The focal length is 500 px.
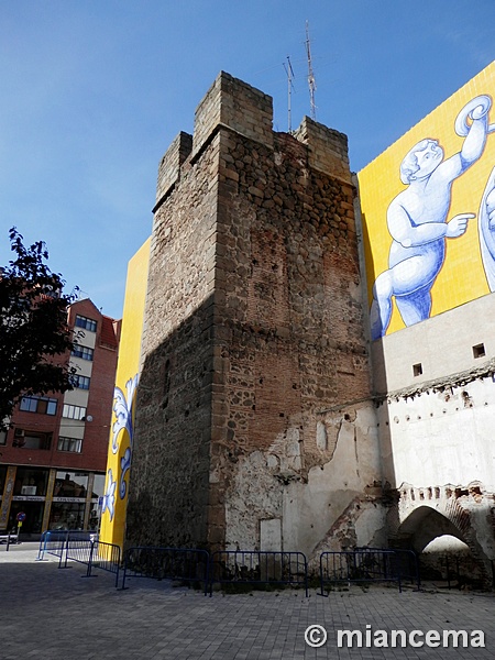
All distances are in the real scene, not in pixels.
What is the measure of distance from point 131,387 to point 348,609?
8.90 m

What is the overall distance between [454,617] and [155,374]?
7.73 m

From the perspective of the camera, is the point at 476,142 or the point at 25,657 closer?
the point at 25,657

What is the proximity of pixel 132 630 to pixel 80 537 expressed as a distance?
18.0 m

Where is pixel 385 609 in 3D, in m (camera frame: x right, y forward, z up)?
(1.80, 6.53, -3.64)

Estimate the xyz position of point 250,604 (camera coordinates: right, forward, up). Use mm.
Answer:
(37, 6754, -3694)

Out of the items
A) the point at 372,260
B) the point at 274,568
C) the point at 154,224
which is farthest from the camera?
the point at 154,224

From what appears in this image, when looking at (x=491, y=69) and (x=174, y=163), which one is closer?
(x=491, y=69)

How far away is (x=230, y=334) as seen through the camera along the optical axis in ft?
30.7

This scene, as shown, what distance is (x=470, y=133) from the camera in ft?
32.1

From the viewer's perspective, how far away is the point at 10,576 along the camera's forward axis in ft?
30.7

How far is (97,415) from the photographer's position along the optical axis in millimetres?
34031

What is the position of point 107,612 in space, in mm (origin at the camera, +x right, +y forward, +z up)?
(-1745, 6242, -3510)

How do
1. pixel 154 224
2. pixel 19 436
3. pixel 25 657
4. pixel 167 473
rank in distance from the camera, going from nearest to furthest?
pixel 25 657
pixel 167 473
pixel 154 224
pixel 19 436

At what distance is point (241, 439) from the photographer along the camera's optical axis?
8.74 metres

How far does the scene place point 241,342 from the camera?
944 centimetres

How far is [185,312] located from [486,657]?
7852 mm

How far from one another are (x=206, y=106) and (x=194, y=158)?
120cm

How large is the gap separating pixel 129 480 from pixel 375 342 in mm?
6701

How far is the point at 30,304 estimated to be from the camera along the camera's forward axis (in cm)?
898

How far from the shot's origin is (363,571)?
914cm

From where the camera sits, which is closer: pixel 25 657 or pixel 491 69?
pixel 25 657

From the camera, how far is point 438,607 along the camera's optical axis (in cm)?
674
